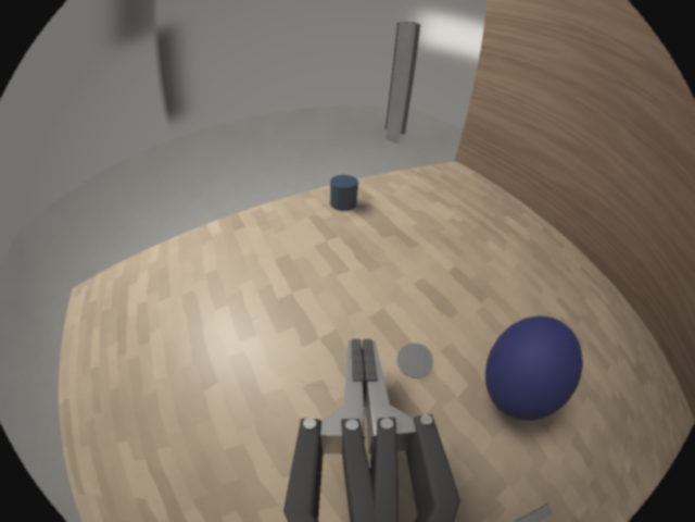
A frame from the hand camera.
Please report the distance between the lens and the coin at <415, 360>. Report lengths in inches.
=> Maybe 5.6 in.
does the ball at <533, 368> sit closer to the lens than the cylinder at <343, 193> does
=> Yes.
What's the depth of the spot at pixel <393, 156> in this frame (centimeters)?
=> That's 217.2 cm.
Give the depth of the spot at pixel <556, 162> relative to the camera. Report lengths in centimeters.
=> That's 24.9 cm.
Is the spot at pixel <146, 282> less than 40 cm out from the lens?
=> Yes.
